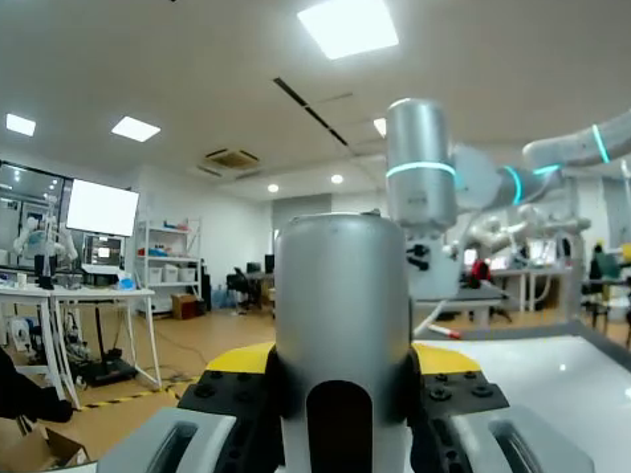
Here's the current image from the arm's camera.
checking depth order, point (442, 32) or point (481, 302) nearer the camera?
Point (481, 302), it seems.
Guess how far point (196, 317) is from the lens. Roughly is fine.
Somewhere near 14 ft.
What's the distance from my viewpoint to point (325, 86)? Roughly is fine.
The camera is 8 ft from point (325, 86).
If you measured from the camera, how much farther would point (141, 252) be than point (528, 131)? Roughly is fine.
The gap is 4 ft.
